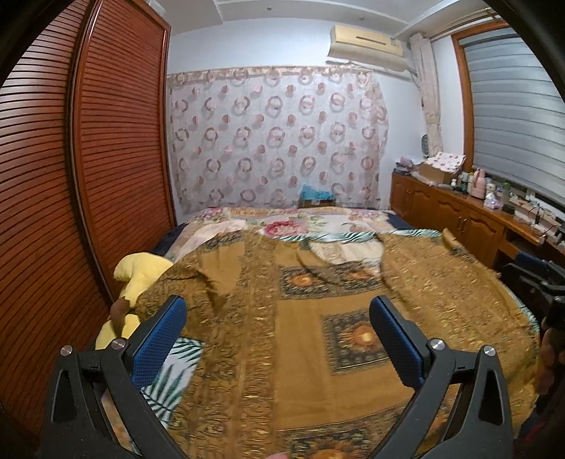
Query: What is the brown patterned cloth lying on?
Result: The brown patterned cloth is lying on the bed.
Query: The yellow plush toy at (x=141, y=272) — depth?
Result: around 45 centimeters
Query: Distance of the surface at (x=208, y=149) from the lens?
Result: around 191 centimeters
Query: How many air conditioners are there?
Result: There is one air conditioner.
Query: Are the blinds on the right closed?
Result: Yes, the blinds on the right are closed.
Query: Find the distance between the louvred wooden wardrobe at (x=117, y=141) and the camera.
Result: around 64 centimeters
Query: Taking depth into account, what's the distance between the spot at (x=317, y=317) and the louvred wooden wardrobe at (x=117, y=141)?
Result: around 94 centimeters
